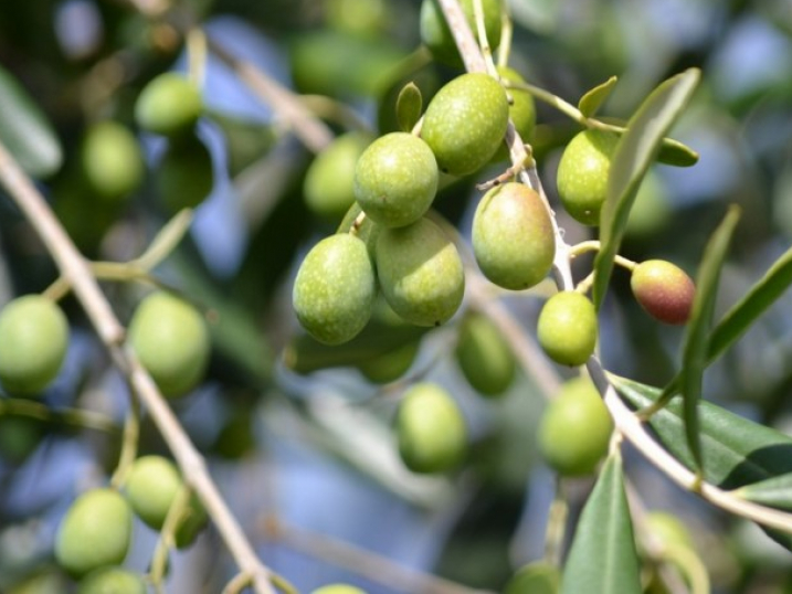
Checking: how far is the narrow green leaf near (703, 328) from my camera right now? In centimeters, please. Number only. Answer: 41.4
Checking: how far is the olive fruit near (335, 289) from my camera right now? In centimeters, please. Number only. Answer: 44.6
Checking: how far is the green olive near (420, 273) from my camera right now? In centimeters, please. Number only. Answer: 44.0
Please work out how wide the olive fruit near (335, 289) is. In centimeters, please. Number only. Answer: 1.6
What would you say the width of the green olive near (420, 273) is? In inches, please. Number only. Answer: 0.6
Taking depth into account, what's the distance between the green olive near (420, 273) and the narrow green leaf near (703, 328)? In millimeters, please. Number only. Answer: 59
